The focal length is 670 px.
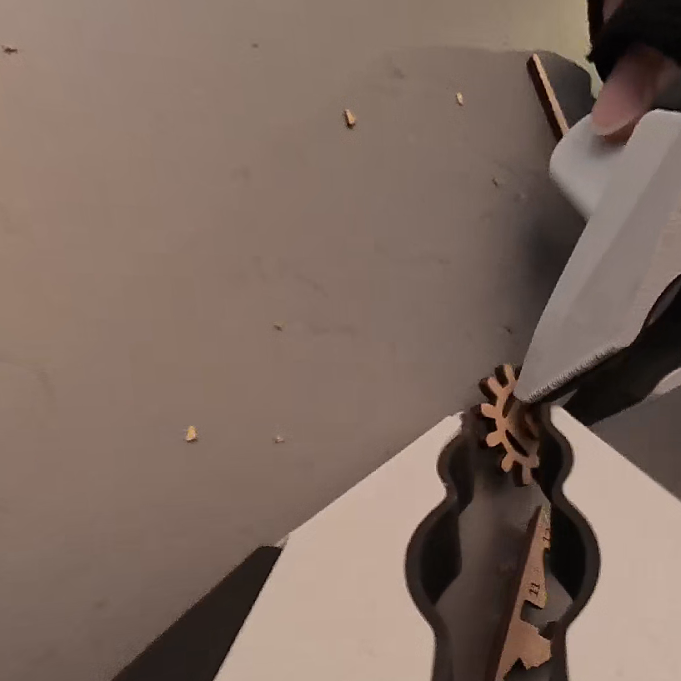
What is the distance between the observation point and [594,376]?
5.87 inches

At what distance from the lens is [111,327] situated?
0.416ft

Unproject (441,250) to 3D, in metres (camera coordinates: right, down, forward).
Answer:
(0.027, -0.021, 0.171)

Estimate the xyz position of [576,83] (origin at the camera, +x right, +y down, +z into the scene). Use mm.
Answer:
(79, -81, 224)

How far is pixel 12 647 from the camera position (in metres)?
0.103

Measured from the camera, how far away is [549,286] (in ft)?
0.613

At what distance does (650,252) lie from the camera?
12.8 centimetres

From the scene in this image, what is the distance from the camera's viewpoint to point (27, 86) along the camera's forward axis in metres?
0.136

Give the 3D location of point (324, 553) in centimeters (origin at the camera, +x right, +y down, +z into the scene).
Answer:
(-0.1, 3.0, 9.3)

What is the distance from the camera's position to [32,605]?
0.106 meters

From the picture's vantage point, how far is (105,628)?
0.357ft

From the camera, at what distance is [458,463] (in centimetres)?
11.7
